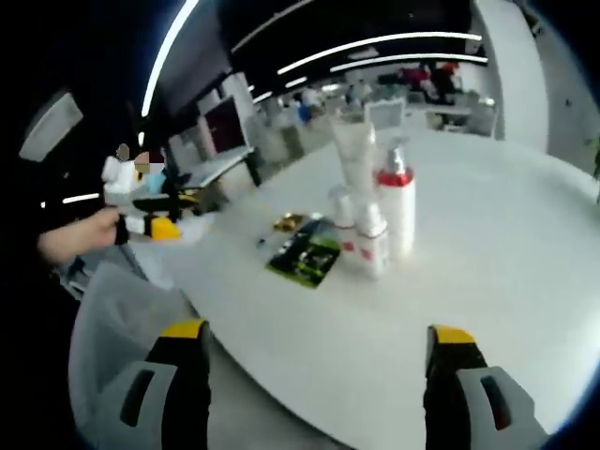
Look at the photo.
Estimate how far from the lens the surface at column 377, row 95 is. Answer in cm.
Depth: 314.2 centimetres.
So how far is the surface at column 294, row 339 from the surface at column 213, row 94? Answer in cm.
The distance is about 91.7 centimetres.
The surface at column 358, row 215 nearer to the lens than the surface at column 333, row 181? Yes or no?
yes
